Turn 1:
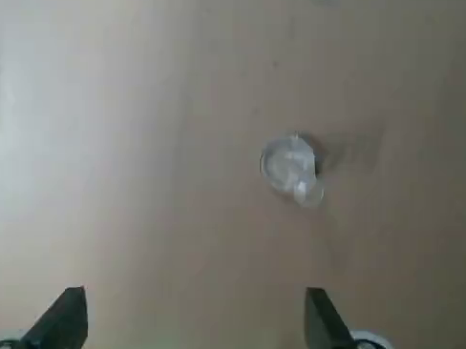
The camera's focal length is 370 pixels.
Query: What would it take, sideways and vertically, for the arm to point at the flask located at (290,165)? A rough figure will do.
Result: 5 inches to the right; 0 inches up
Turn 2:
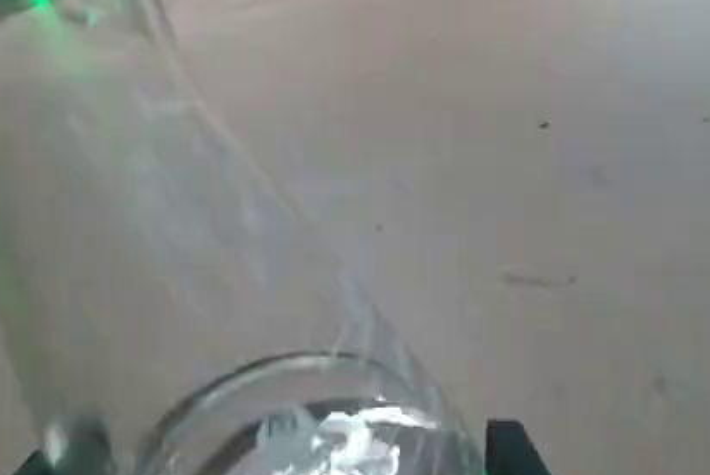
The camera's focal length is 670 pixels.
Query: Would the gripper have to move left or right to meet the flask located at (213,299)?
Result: left
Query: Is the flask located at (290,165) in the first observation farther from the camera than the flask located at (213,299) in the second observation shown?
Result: yes
